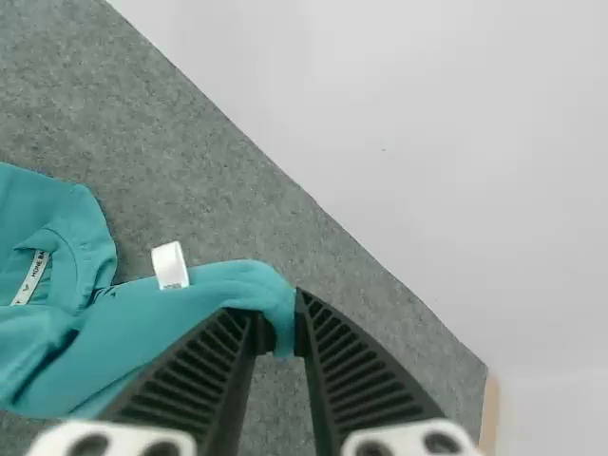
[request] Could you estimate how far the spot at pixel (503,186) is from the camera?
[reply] 45.9 centimeters
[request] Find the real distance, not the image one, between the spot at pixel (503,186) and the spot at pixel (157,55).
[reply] 41.6 centimeters
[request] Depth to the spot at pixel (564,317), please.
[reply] 54.2 centimeters
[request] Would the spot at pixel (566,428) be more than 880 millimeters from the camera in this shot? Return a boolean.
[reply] false
